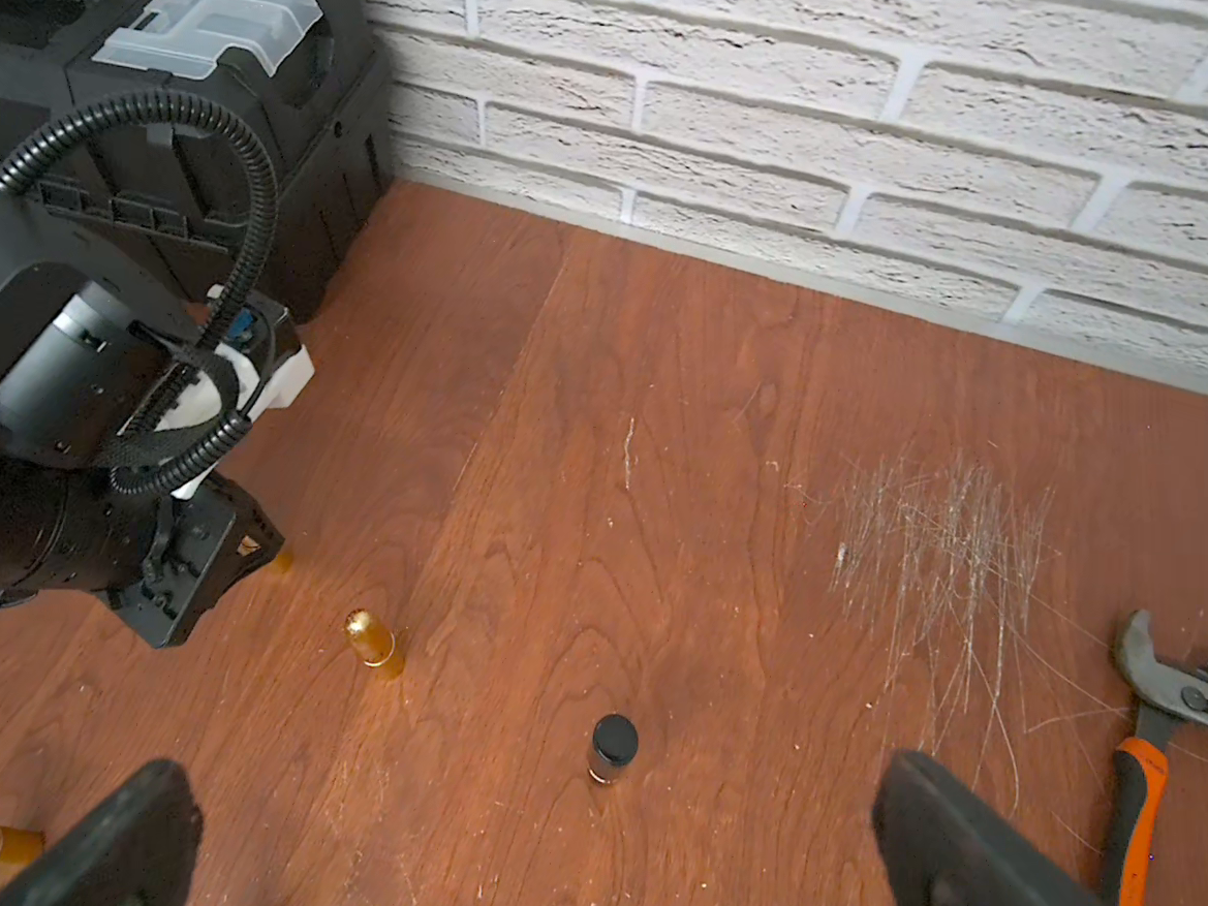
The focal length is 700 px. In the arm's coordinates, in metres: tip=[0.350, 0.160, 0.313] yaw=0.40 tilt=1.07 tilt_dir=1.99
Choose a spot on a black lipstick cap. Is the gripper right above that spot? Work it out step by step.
Black lipstick cap: pixel (614, 744)
Spot straight below the gripper: (561, 892)
Offset right in the image ≈ 0.024 m
Offset up in the image ≈ 0.049 m
Image right, in the arm's axes = (cos(yaw), sin(yaw)) = (cos(0.40), sin(0.40)) = (0.921, 0.389)
Image up, in the arm's axes = (-sin(yaw), cos(yaw)) = (-0.389, 0.921)
Move = offset right · image right + offset up · image up = 0.024 · (0.921, 0.389) + 0.049 · (-0.389, 0.921) = (0.003, 0.054) m
Goal = tip + move = (0.350, 0.160) + (0.003, 0.054) = (0.353, 0.214) m
Length of the move = √(0.003² + 0.054²) = 0.054 m
Lined up (within 0.02 m)? 0.054 ≥ 0.02, so no
